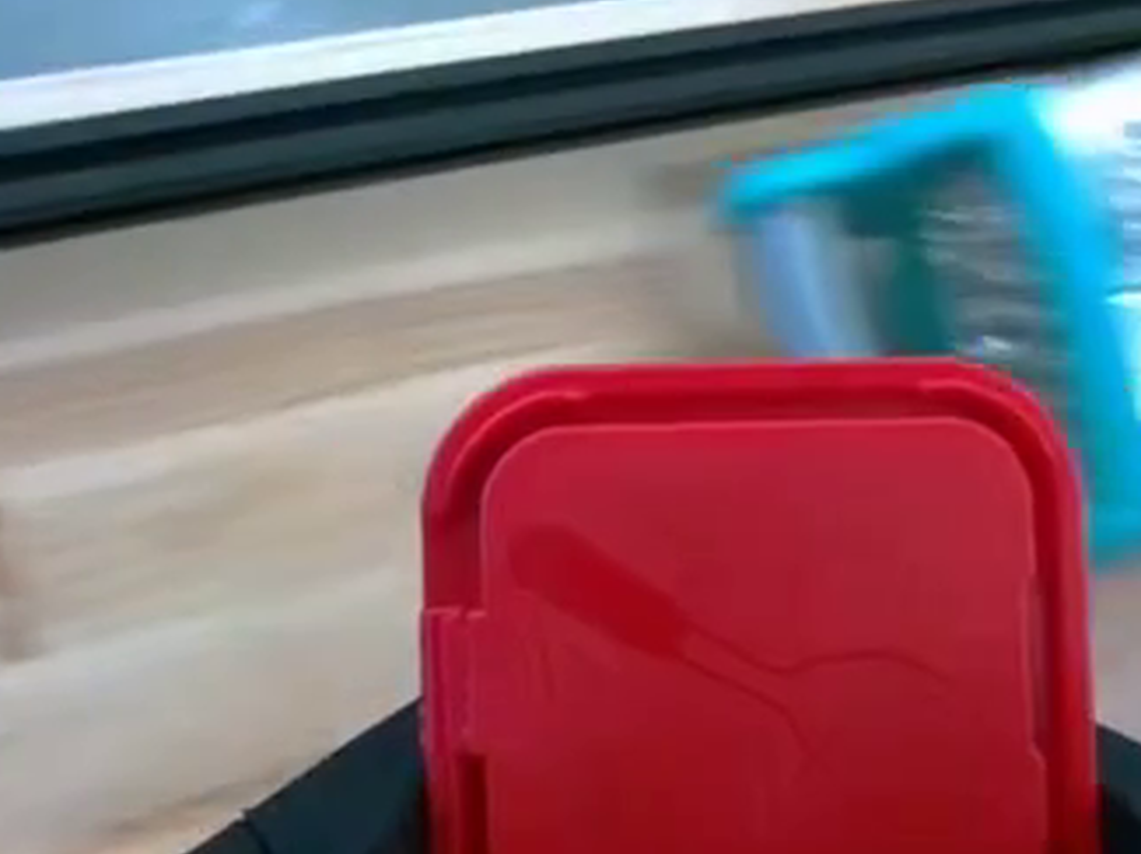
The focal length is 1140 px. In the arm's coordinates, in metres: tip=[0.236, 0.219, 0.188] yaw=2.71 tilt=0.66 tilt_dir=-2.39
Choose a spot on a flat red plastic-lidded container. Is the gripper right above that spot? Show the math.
Flat red plastic-lidded container: pixel (754, 729)
Spot straight below the gripper: (733, 726)
Error right in the picture ≈ -0.012 m
Error up in the picture ≈ -0.003 m
Picture right, in the arm's axes = (cos(yaw), sin(yaw)) = (cos(2.71), sin(2.71)) = (-0.908, 0.418)
Picture up, in the arm's axes = (-sin(yaw), cos(yaw)) = (-0.418, -0.908)
Move = error right × picture right + error up × picture up = -0.012 × (-0.908, 0.418) + (-0.003) × (-0.418, -0.908) = (0.012, -0.002) m
New position = tip + move = (0.236, 0.219) + (0.012, -0.002) = (0.248, 0.217) m
Length of the move = √(0.012² + (-0.002)²) = 0.012 m
Lined up (within 0.02 m)? 0.012 < 0.02, so yes
